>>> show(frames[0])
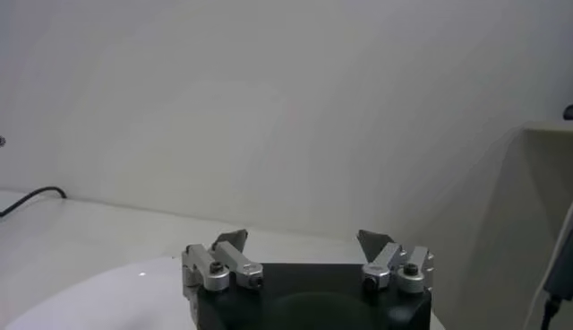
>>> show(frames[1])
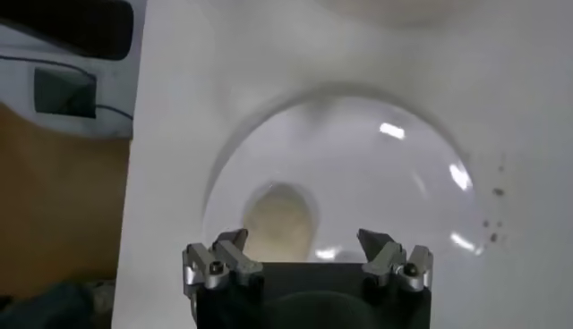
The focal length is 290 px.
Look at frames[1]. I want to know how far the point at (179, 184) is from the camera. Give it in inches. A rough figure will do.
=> 13
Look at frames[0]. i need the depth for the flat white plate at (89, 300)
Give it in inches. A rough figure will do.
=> 12
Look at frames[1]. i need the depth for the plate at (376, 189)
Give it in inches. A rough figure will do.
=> 14
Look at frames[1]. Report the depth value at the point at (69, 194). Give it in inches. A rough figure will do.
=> 40
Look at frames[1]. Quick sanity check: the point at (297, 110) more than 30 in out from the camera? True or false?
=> false
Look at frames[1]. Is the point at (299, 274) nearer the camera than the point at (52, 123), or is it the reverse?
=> point at (299, 274)
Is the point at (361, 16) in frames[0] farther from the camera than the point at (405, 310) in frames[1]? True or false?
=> true
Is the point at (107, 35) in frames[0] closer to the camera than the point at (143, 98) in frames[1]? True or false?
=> false
